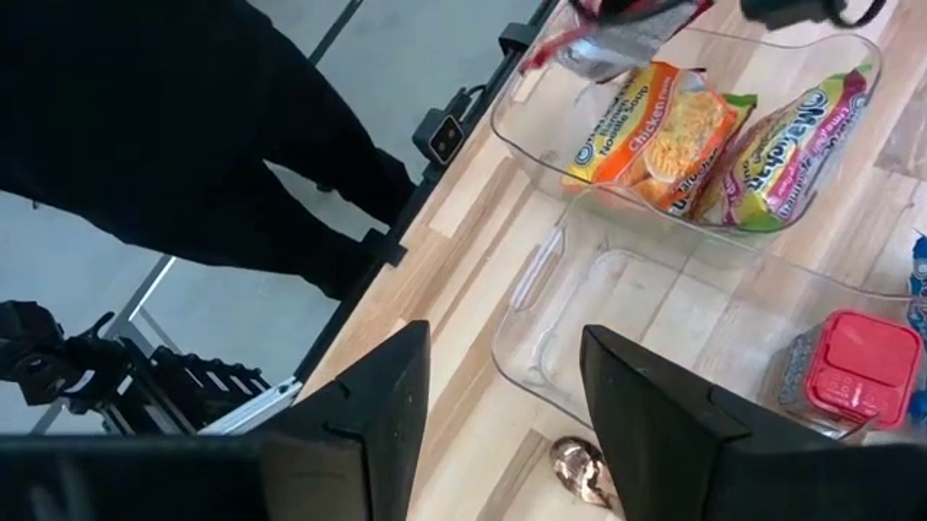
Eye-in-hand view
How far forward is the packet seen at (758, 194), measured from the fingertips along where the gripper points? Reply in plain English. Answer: Along the tool axis, the packet seen at (758, 194) sits beyond the tool tip by 0.221 m.
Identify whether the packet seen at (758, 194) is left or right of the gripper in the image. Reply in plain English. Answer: The lateral correction needed for the packet seen at (758, 194) is to the right.
